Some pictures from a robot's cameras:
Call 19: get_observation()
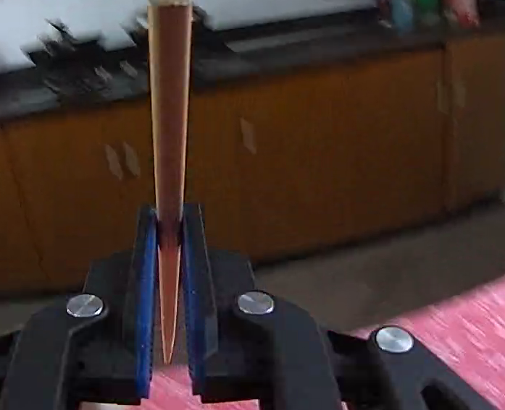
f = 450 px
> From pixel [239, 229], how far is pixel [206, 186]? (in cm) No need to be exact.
Estimated: 21 cm.
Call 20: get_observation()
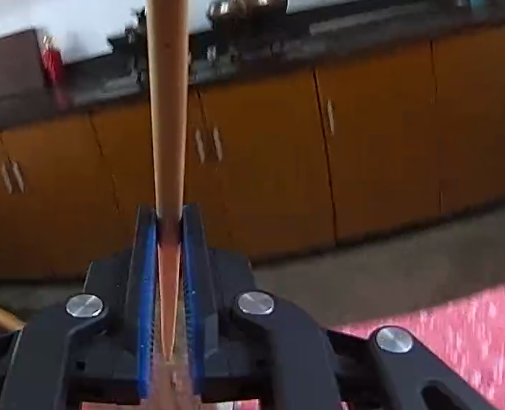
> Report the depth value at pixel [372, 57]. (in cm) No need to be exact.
Close to 136 cm.
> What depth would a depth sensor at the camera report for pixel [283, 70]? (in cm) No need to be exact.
Its depth is about 138 cm.
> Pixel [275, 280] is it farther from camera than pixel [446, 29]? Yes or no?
yes
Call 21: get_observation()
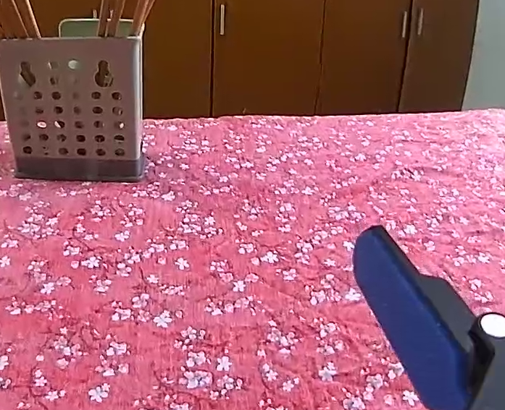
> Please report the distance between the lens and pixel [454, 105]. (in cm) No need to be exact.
Around 191 cm.
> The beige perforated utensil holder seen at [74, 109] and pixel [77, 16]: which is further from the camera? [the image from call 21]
Pixel [77, 16] lies farther out.
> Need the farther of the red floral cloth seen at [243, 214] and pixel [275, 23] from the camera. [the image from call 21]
My answer is pixel [275, 23].
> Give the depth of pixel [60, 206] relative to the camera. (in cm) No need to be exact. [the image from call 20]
Roughly 159 cm from the viewpoint.
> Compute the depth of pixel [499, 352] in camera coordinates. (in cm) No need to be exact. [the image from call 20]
The depth is 41 cm.
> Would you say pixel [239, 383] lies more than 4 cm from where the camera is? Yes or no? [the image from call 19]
yes
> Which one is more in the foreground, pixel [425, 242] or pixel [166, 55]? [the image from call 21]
Pixel [425, 242], it seems.
